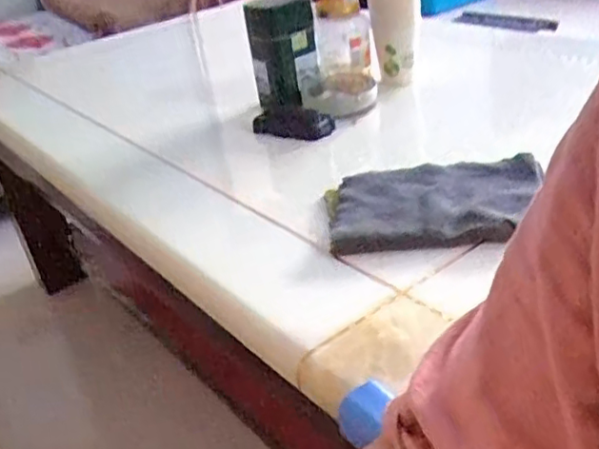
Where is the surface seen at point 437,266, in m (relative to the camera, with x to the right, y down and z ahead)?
(0.118, 0.036, 0.541)

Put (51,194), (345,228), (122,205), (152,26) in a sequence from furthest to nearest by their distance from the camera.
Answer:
(152,26) → (51,194) → (122,205) → (345,228)

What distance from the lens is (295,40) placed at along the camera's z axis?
2.927 feet

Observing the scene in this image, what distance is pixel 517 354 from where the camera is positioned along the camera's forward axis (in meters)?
0.27

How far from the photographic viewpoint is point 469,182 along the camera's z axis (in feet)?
2.06

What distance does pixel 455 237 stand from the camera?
56.0 centimetres

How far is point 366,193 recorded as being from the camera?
0.65m

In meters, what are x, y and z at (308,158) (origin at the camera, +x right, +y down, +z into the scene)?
(0.012, -0.089, 0.855)

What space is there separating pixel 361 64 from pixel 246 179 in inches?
10.50

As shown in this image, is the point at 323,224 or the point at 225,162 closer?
the point at 323,224

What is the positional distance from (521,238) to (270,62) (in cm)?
66.4

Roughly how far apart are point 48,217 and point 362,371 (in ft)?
3.47

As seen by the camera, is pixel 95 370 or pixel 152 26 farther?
pixel 95 370

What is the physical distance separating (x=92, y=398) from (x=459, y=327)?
1439 mm

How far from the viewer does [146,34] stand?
50.38 inches

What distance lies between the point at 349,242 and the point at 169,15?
1.02 metres

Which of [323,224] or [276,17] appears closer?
[323,224]

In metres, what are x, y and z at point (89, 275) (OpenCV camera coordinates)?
(-0.466, 0.113, 1.426)

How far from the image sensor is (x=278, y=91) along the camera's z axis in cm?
93.6

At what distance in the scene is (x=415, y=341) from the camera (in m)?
0.46

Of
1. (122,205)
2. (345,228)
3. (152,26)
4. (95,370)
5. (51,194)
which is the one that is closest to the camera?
(345,228)

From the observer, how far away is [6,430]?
1.53m

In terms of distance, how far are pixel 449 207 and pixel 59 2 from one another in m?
1.65
